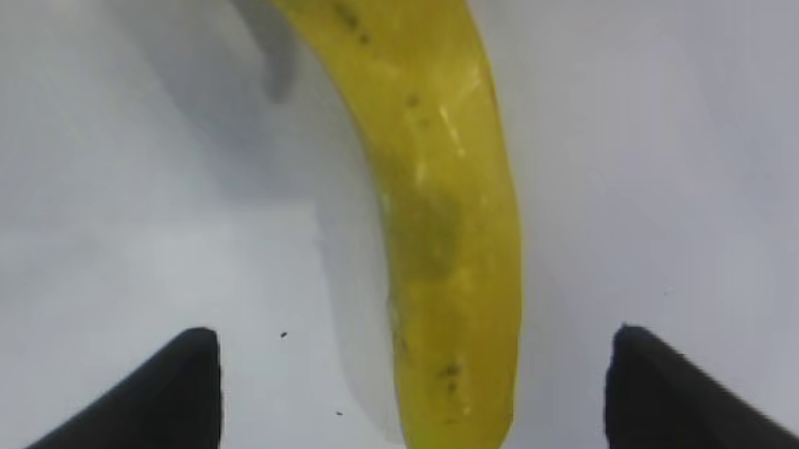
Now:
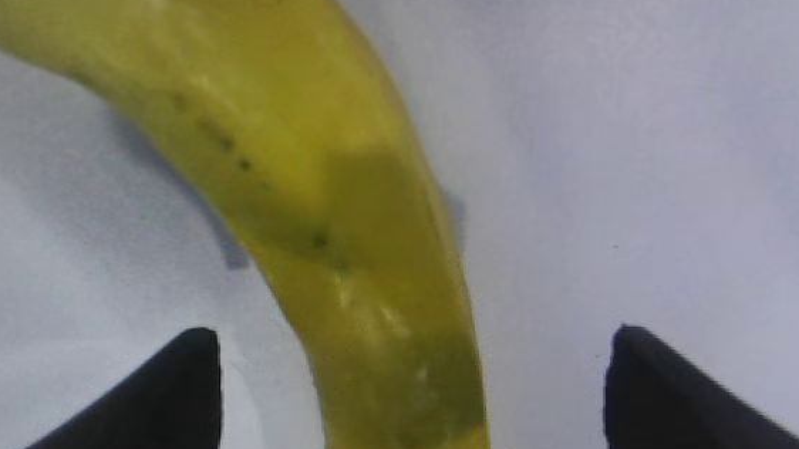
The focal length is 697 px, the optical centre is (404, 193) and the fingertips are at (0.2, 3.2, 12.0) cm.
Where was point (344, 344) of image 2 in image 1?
[416, 184]
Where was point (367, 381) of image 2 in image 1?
[433, 220]
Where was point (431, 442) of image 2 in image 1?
[478, 272]
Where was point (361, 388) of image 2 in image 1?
[428, 227]
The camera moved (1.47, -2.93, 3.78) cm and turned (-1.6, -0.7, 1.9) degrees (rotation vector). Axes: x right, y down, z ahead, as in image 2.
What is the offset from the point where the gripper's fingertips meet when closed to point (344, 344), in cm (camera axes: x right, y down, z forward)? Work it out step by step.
Match in image 1: (416, 184)
Lens distortion: small
Without the rotation = (416, 184) rotated by (1.6, 0.7, -1.9) degrees = (424, 164)
Shift in y = 164 - 344 = -180 px
Pixels from centre = 164 - 193 = -29 px
Depth = (focal length * move down - pixels from centre * move ahead) / shift = (697 * (-2.93) - (-29) * 3.78) / (-180) = (-2042.21 - (-109.62)) / (-180) = -1932.59 / (-180) = 10.7 cm
Right of the camera = (x - centre x) * depth / focal length = (344 - 404) * 10.7 / 697 = -0.9 cm
Down from the camera = (y - centre y) * depth / focal length = (344 - 193) * 10.7 / 697 = 2.3 cm
Offset = (right, down, depth) - fingertips = (-0.9, 2.3, 10.7) - (0.2, 3.2, 12.0) = (-1.1, -0.9, -1.3) cm
Between the fingers? maybe
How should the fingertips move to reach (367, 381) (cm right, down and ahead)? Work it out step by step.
Match in image 1: (433, 220)
Lens distortion: small
Without the rotation = (433, 220) rotated by (1.6, 0.7, -1.9) degrees = (442, 199)
Shift in y = 199 - 381 = -182 px
Pixels from centre = 199 - 193 = 6 px
Depth = (focal length * move down - pixels from centre * move ahead) / shift = (697 * (-2.93) - 6 * 3.78) / (-182) = (-2042.21 - 22.68) / (-182) = -2064.89 / (-182) = 11.3 cm
Right of the camera = (x - centre x) * depth / focal length = (367 - 404) * 11.3 / 697 = -0.6 cm
Down from the camera = (y - centre y) * depth / focal length = (381 - 193) * 11.3 / 697 = 3.0 cm
Offset = (right, down, depth) - fingertips = (-0.6, 3.0, 11.3) - (0.2, 3.2, 12.0) = (-0.8, -0.2, -0.7) cm
Between the fingers? yes
